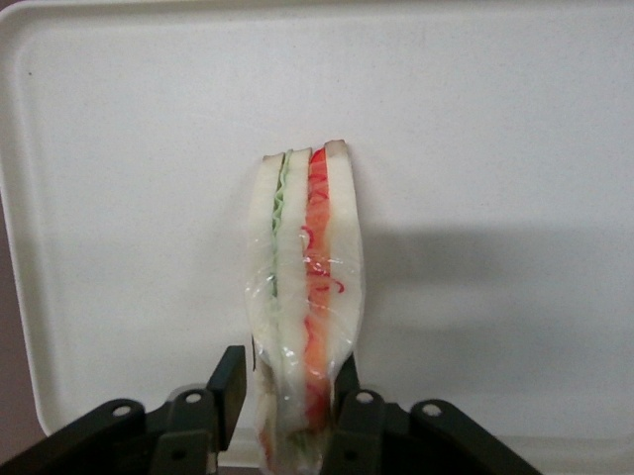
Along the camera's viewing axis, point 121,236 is 22.6 cm out.
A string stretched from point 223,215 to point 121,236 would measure 6.4 cm.
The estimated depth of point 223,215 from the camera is 21.9 cm.
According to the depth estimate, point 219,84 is 20.6 cm from the camera.
